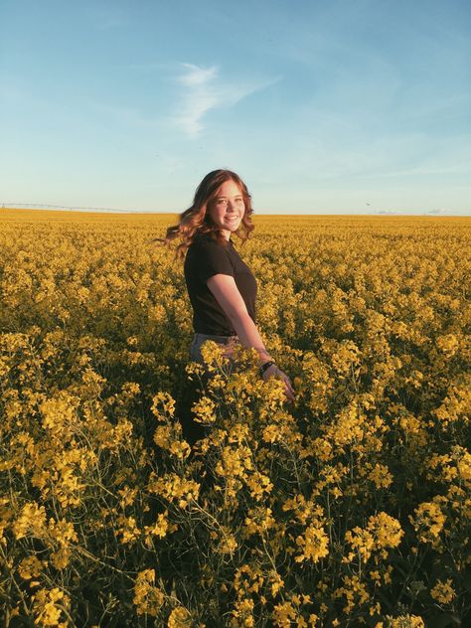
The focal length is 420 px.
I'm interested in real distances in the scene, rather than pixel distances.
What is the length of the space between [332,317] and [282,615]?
5459mm

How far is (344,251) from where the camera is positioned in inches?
631

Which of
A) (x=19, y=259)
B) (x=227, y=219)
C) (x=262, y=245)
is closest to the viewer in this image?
(x=227, y=219)

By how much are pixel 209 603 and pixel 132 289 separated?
807 centimetres

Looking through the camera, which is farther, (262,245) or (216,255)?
(262,245)

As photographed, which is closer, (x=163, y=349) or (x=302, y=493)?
(x=302, y=493)

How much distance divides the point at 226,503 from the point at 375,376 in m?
2.47

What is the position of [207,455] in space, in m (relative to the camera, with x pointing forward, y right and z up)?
(3.39, -0.23, -1.14)

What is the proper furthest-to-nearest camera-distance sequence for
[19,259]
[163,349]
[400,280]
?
[19,259] > [400,280] > [163,349]

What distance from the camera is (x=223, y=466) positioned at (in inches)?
100

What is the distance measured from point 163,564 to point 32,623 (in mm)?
837

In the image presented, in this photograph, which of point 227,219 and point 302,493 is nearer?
point 302,493

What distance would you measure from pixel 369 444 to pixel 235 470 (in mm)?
1070

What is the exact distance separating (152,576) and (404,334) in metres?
4.11

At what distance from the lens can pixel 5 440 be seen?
3.77 meters

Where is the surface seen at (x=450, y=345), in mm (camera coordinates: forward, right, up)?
(4051, 2067, -301)

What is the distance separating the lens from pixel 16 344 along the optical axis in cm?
464

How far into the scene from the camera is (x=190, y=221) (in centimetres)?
357

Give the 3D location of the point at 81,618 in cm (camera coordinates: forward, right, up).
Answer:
(240, -87, -173)

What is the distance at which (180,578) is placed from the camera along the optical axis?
8.70 ft

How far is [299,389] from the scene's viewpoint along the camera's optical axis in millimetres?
3652

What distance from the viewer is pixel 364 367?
13.8 ft

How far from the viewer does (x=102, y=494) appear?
9.45ft
